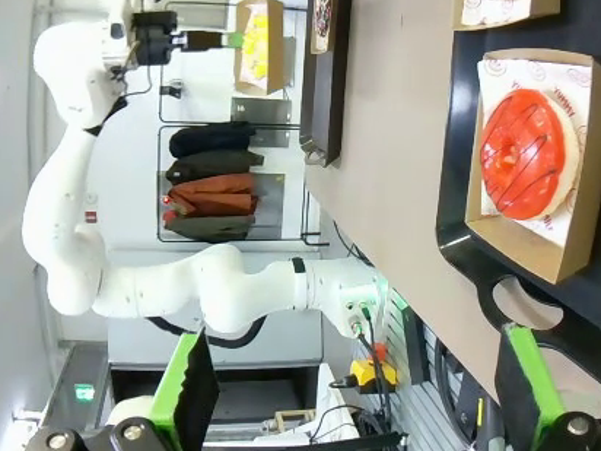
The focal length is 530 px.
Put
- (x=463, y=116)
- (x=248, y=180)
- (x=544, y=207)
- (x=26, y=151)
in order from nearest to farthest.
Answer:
1. (x=544, y=207)
2. (x=463, y=116)
3. (x=26, y=151)
4. (x=248, y=180)

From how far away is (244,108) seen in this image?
4282 millimetres

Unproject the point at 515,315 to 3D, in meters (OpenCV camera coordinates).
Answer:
(0.169, 0.073, 0.391)

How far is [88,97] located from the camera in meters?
0.78

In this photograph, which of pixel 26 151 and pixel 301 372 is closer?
pixel 26 151

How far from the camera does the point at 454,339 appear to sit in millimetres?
530

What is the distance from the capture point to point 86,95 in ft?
2.56

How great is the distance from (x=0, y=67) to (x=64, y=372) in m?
2.65

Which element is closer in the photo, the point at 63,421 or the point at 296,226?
the point at 63,421

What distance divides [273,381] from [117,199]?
87.41 inches

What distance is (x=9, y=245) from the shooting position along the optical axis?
11.057 ft

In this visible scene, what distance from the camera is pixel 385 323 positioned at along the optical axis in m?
1.10

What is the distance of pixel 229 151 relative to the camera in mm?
4269

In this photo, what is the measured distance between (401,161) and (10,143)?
3504 mm

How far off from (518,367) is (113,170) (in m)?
4.46

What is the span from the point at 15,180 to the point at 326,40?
128.84 inches

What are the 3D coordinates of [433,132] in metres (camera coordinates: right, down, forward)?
(0.149, -0.104, 0.572)

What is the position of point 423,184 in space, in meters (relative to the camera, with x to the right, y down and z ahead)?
(0.143, -0.047, 0.603)

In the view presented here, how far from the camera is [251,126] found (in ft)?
14.12

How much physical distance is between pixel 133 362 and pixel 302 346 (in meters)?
1.58

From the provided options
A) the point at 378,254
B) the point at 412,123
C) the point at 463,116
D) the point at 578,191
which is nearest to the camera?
the point at 578,191

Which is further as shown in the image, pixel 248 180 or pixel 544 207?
pixel 248 180

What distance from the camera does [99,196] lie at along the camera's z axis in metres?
4.27
